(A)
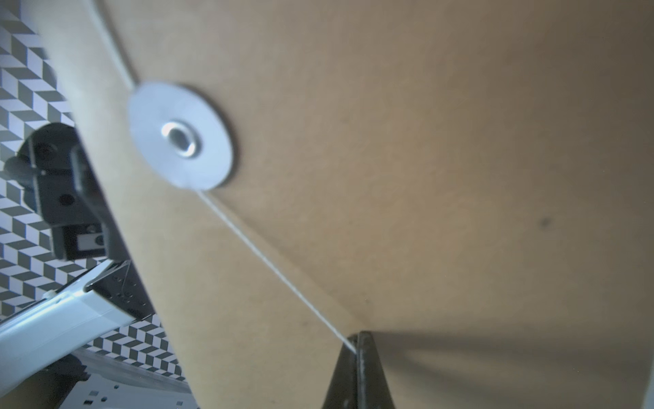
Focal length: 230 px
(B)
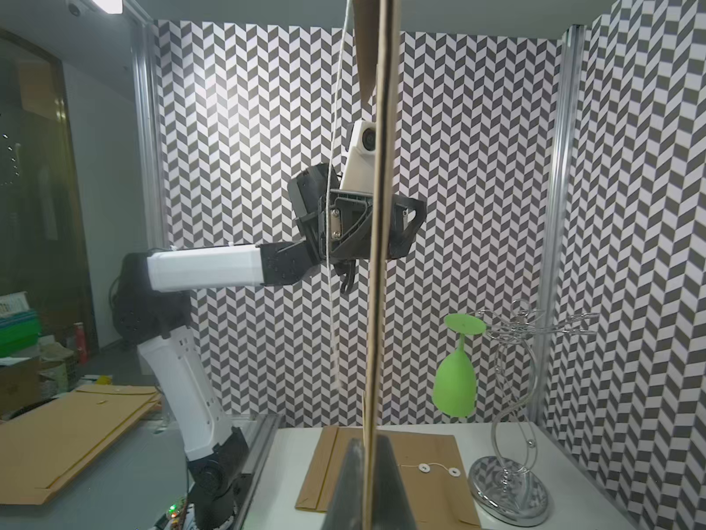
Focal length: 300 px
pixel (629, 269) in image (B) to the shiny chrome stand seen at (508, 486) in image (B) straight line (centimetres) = 46
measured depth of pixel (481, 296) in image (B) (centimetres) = 79
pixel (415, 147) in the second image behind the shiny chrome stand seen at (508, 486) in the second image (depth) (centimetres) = 15
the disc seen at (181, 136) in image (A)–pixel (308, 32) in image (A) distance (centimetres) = 4
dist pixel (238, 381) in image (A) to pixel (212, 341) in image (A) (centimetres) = 3
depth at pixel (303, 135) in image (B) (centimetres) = 70
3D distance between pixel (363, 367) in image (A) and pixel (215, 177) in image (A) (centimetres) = 7
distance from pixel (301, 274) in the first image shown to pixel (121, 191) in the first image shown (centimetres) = 7
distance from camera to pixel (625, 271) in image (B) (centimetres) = 57
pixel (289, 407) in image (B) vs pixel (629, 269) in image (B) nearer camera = pixel (629, 269) in image (B)
